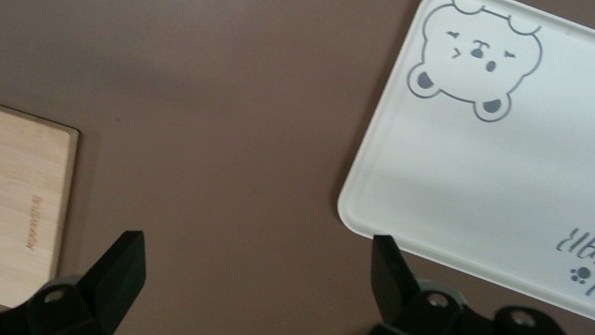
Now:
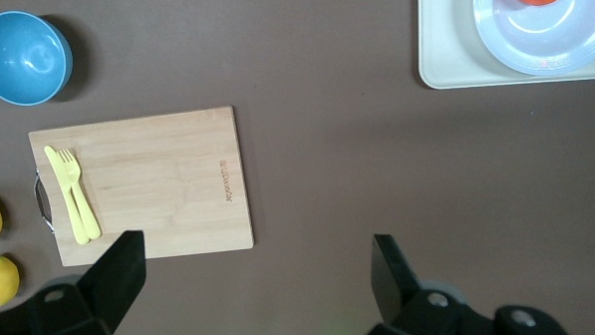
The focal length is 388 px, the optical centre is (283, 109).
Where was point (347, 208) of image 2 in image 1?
[180, 320]
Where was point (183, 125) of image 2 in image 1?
[1, 129]
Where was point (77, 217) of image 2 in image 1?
out of view
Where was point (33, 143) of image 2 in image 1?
out of view
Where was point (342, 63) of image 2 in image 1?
[243, 141]
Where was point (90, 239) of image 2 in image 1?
out of view
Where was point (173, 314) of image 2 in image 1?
out of view
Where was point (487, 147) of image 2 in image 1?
hidden
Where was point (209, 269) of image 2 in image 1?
out of view
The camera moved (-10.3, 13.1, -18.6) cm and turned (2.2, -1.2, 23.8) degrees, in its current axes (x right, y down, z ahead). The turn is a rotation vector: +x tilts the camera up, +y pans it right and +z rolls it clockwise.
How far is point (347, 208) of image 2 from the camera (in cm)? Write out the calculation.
Match in image 1: (180, 320)
Lens distortion: small
With the camera's turn undone = (180, 320) rotated by (-2.2, 1.2, -23.8) degrees = (285, 361)
Disparity in y = 361 - 208 = 153 px
Pixels from centre = 361 - 109 = 252 px
Depth = (focal length * move down - pixels from centre * move ahead) / disparity = (388 * 13.1 - 252 * (-18.6)) / 153 = (5082.8 - (-4687.2)) / 153 = 9770 / 153 = 63.9 cm
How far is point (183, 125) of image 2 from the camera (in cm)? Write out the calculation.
Match in image 1: (1, 129)
Lens distortion: small
With the camera's turn undone = (1, 129) rotated by (-2.2, 1.2, -23.8) degrees = (45, 253)
Disparity in x = 45 - 183 = -138 px
Pixels from centre = 45 - 283 = -238 px
Depth = (focal length * move right - pixels from centre * move ahead) / disparity = (388 * (-10.3) - (-238) * (-18.6)) / (-138) = (-3996.4 - 4426.8) / (-138) = -8423.2 / (-138) = 61.0 cm
